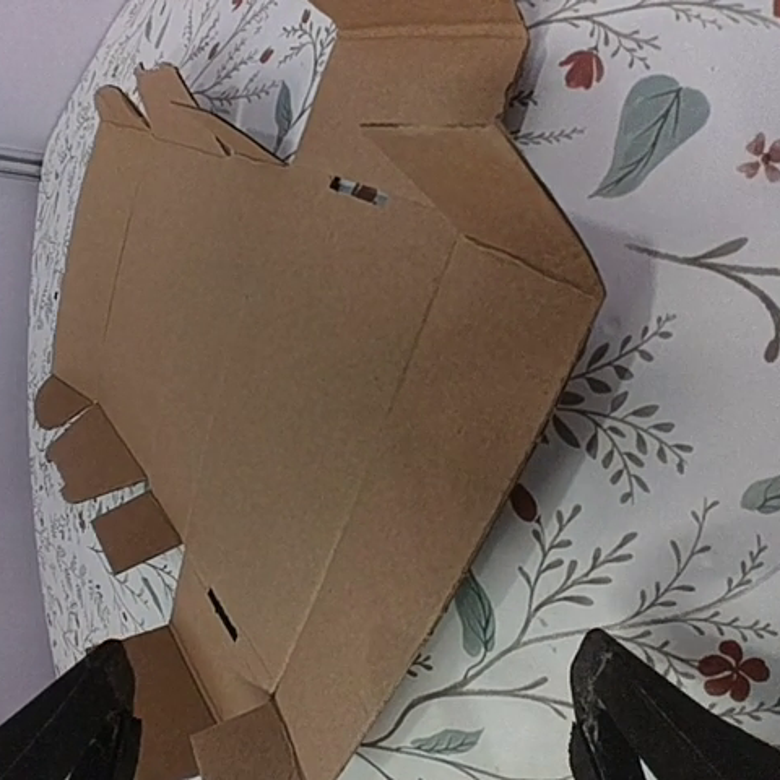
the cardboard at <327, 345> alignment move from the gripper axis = left by 6 mm, then up by 28 mm
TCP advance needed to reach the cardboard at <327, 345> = 97 mm
